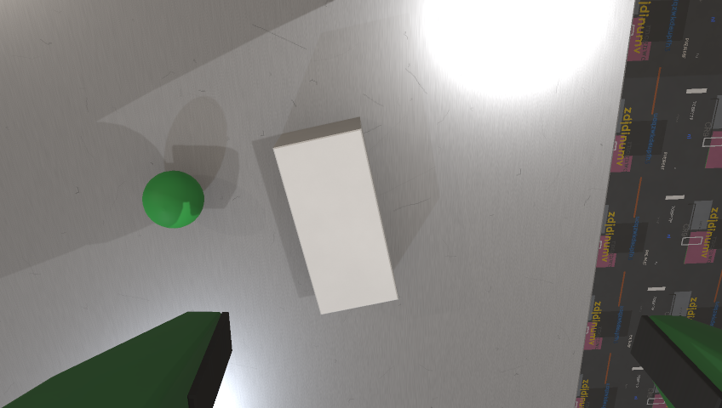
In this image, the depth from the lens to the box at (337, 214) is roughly 33.8 centimetres.
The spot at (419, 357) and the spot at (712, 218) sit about 136.6 centimetres from each other.
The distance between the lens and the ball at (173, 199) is 33.7 centimetres.
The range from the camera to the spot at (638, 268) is 145.1 centimetres.
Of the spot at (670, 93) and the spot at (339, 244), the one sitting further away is the spot at (670, 93).
